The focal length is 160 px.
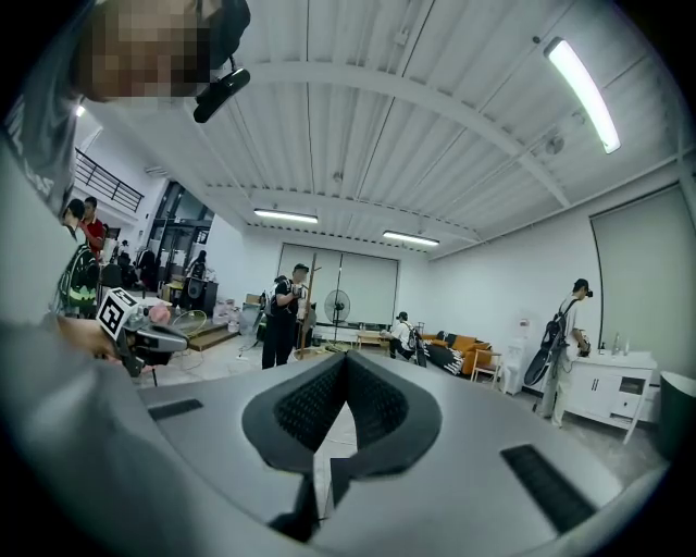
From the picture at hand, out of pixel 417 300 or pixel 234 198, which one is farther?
pixel 417 300

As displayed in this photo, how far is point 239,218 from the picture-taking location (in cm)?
388.4

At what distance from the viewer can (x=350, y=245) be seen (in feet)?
15.209

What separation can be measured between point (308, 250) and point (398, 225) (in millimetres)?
2599

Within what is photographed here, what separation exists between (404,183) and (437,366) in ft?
11.507

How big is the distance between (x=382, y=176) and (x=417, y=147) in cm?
63.2

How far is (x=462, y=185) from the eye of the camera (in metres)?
1.803

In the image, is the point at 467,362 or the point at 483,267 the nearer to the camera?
the point at 467,362

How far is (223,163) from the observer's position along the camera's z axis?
173.9cm

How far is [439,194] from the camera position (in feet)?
6.876

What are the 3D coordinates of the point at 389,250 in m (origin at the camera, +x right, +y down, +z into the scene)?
(1.190, -0.714, 4.704)

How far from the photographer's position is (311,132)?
1402 mm

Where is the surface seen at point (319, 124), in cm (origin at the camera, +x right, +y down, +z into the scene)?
(-30.3, -152.3, 130.7)

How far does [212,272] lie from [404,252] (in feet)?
18.823

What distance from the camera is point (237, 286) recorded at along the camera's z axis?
4.218 meters

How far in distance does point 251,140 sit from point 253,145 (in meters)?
0.072

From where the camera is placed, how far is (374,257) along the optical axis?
189.52 inches

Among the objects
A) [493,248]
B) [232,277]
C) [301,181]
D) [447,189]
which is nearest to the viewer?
[447,189]

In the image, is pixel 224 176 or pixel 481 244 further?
pixel 481 244

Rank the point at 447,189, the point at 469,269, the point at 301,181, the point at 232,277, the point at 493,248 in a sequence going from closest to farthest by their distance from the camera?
1. the point at 447,189
2. the point at 301,181
3. the point at 493,248
4. the point at 469,269
5. the point at 232,277

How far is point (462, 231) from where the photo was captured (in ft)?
9.380

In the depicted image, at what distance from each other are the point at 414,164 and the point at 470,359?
3190mm

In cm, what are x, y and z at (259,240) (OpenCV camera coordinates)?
(-263.7, -100.5, 444.0)
